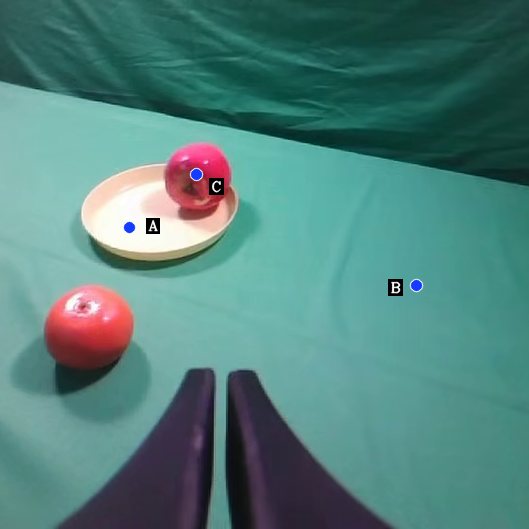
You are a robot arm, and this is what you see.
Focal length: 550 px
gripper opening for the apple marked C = 7.7 centimeters
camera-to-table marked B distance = 56.7 centimeters
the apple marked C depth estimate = 62.2 centimeters
